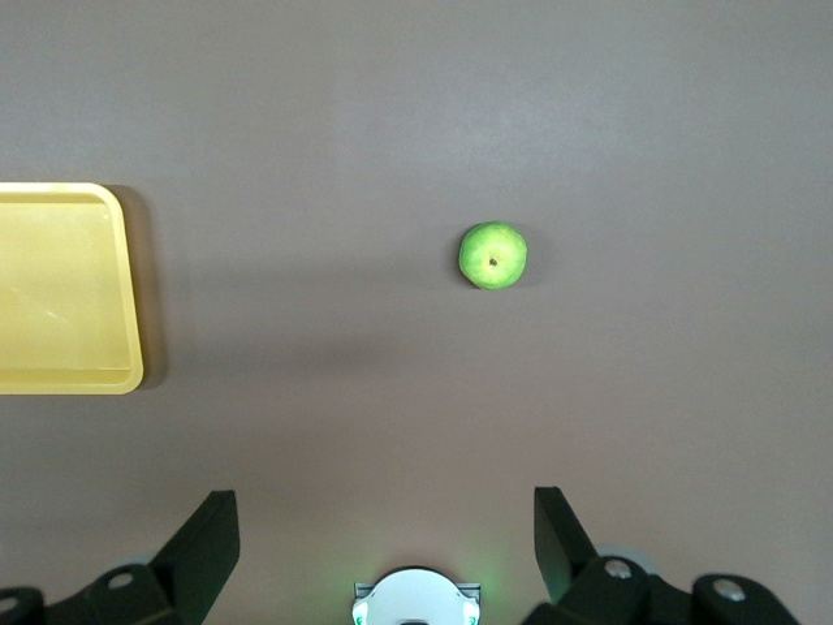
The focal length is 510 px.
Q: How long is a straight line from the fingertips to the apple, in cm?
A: ~43.0 centimeters
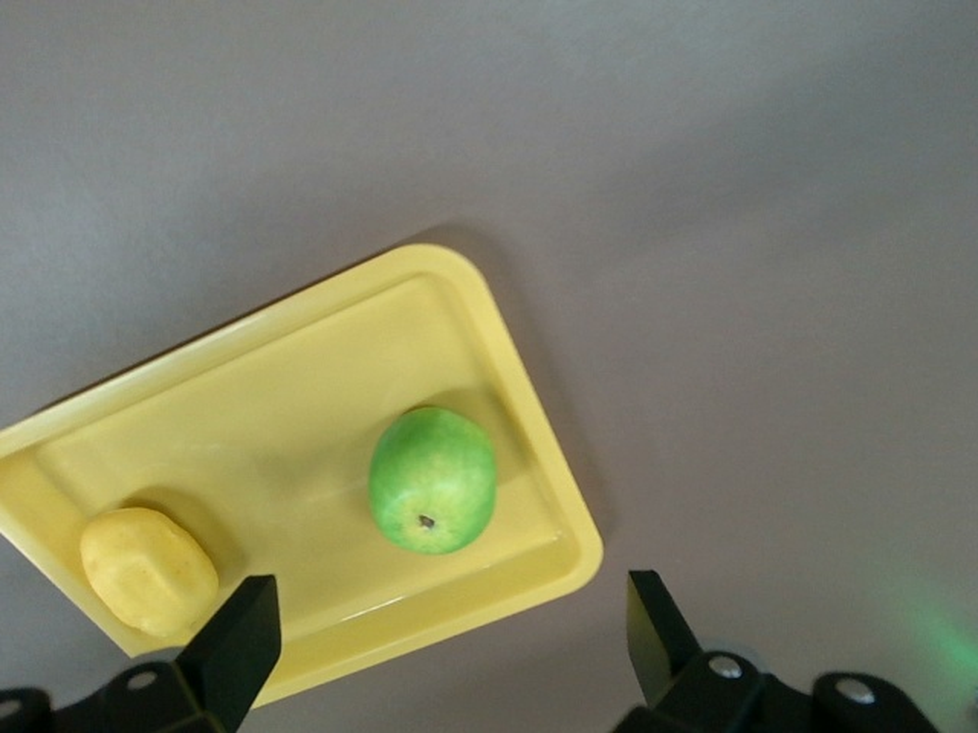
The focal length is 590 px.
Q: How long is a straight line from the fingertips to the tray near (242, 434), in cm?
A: ~25.7 centimeters
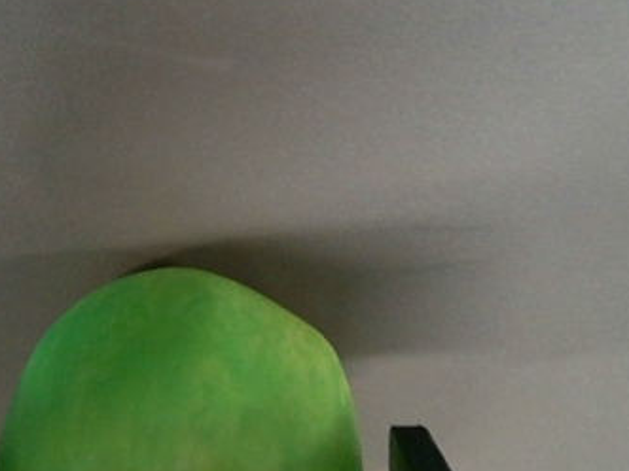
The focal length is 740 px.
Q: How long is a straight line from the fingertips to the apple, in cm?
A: ~4.1 centimeters
